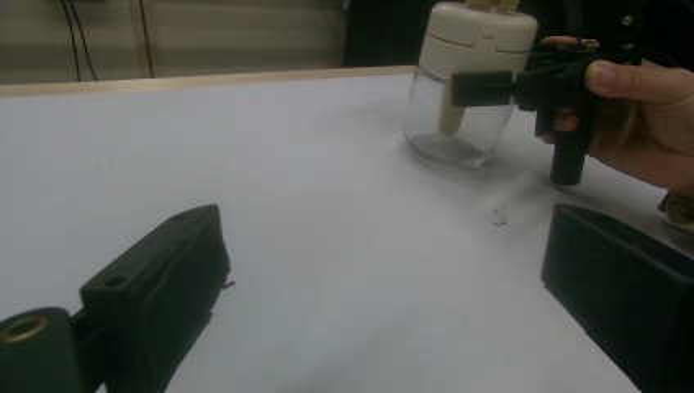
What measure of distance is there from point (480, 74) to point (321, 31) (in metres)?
1.642

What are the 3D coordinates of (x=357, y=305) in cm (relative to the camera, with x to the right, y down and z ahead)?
(0.5, 5.3, 17.3)

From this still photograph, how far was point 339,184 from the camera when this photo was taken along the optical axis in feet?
0.852

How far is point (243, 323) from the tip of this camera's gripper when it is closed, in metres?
0.084

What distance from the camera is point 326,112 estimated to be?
0.365 metres

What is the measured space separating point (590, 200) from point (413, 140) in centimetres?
16.0

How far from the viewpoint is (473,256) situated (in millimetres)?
218

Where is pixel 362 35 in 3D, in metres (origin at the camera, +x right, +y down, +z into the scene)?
(0.069, -0.724, 1.587)

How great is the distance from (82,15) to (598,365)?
1.488 metres

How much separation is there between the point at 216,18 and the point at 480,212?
145.6cm

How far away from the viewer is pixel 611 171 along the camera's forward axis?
0.359m

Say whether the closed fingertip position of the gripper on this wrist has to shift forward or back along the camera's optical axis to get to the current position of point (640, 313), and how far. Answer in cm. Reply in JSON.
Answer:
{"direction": "back", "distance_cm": 4.7}

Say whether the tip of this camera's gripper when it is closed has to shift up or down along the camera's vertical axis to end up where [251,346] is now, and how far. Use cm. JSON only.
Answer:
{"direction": "down", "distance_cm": 5.5}

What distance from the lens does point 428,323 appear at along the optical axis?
0.171 metres

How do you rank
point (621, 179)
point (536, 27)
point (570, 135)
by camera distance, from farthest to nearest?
point (621, 179), point (570, 135), point (536, 27)

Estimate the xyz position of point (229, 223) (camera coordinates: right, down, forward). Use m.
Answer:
(-0.068, 0.015, 0.206)

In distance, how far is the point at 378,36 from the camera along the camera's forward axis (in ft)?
4.953

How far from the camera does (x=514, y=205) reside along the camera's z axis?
27.5cm

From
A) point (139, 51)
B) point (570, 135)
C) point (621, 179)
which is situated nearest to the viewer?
point (570, 135)

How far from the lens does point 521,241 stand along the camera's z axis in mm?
237

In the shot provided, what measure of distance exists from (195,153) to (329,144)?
10.8cm

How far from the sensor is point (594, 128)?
0.272 m

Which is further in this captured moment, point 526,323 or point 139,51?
point 139,51

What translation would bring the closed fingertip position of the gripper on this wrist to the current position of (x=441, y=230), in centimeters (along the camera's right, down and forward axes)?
(5.2, 1.4, 12.1)

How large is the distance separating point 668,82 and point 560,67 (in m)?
0.062

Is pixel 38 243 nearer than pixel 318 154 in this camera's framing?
Yes

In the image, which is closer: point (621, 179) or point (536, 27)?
point (536, 27)
